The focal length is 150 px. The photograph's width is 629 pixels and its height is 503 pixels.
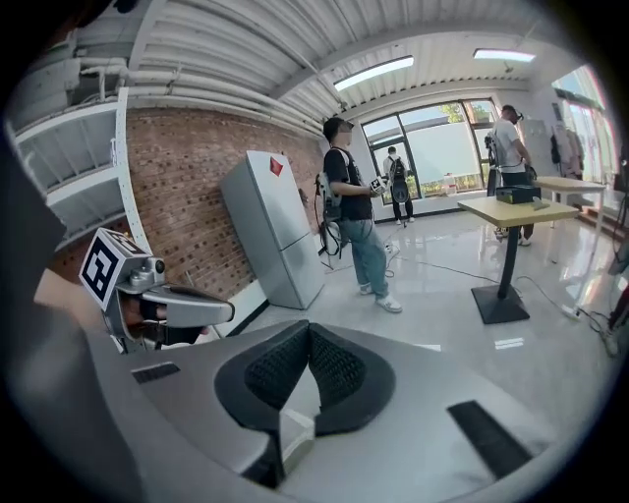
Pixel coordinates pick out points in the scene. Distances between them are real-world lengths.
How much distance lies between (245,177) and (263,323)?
1397mm

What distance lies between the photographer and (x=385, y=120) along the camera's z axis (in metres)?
2.652

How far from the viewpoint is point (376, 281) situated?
42.87 inches

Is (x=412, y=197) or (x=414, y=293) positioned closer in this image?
(x=414, y=293)

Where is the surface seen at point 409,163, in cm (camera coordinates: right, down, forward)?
(230.6, -207.3, 283.8)

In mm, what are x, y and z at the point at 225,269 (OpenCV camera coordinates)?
(-869, 188, 1369)

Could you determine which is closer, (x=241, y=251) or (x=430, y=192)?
(x=241, y=251)

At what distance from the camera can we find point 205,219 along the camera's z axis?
1232 mm

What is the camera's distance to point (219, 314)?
0.152 meters

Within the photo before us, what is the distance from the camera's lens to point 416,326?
2.705 ft

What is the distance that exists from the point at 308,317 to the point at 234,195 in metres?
1.321

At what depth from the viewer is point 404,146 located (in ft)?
9.012

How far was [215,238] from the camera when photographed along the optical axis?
1.309 m

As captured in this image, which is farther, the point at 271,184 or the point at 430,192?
the point at 430,192

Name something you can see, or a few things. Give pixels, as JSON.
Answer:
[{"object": "table", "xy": [510, 212]}]

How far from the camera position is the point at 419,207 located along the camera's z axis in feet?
9.751

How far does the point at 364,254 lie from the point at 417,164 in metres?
3.356

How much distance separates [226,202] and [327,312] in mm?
1450
